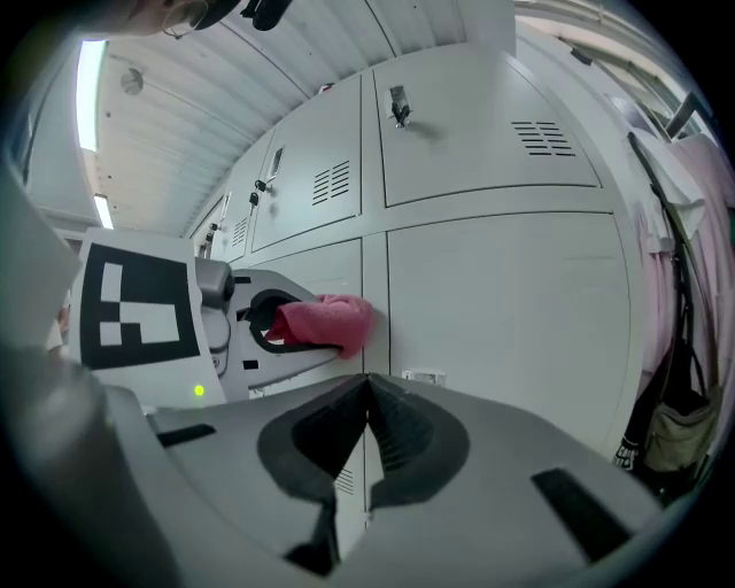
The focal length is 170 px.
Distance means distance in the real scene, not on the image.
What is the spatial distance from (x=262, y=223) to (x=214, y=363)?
12.29 inches

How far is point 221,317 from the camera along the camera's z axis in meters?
0.087

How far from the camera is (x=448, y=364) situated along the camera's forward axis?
14.4cm

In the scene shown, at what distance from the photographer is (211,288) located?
7.8cm

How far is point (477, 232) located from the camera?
141 millimetres

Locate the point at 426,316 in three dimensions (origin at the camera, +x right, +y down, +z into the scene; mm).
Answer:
(56, 24, 157)

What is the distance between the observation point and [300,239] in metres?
0.244

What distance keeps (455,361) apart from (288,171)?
40.6 centimetres

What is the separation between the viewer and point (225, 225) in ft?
1.367

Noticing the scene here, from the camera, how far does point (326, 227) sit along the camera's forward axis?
222 millimetres

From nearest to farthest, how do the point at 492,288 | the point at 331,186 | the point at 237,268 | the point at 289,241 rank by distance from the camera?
1. the point at 492,288
2. the point at 331,186
3. the point at 289,241
4. the point at 237,268

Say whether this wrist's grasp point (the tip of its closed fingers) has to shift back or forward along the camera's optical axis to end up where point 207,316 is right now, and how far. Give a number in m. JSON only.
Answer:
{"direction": "back", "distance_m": 0.025}

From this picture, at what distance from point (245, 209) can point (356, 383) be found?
0.472m

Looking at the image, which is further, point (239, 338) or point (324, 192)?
point (324, 192)

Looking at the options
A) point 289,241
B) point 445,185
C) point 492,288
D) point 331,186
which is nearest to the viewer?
point 492,288

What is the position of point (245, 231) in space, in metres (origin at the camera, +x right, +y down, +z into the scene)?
(-0.279, -0.137, 0.340)

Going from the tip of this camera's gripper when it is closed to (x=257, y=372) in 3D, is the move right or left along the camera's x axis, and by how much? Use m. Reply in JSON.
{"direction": "left", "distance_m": 0.068}

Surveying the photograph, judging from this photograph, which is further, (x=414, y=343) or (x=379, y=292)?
(x=379, y=292)

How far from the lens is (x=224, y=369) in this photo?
83 millimetres

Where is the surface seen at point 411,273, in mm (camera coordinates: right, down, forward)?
(44, -17, 167)

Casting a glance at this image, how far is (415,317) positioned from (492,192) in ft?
0.481

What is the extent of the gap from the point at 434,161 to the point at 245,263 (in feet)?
1.247

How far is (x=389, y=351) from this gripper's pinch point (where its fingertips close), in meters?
0.072

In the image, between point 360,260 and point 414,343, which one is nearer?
point 414,343

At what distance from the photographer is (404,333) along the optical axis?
165mm

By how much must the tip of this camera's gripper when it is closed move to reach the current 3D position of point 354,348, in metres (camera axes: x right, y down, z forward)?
(-0.005, 0.004, 0.059)

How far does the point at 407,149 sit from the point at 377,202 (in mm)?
83
